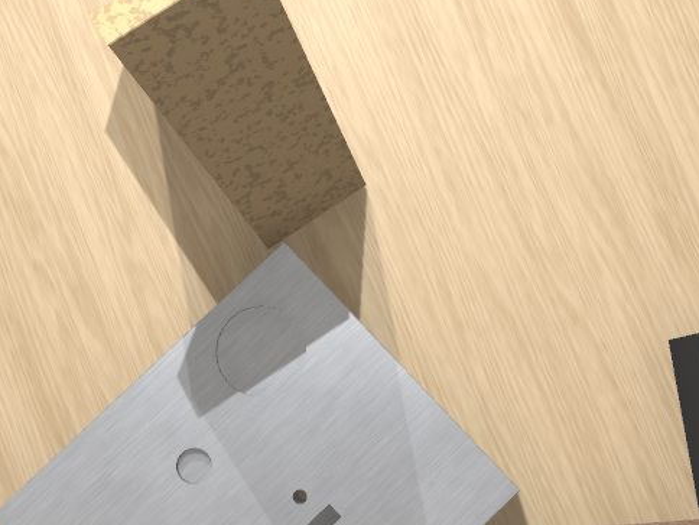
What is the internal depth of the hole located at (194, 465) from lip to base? 0.004 m
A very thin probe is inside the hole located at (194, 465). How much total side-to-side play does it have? 0.020 m
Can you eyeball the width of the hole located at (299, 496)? 0.008 m
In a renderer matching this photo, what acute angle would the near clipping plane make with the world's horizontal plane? 8 degrees
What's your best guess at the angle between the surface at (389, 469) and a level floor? 0 degrees
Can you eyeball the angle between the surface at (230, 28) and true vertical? 14 degrees
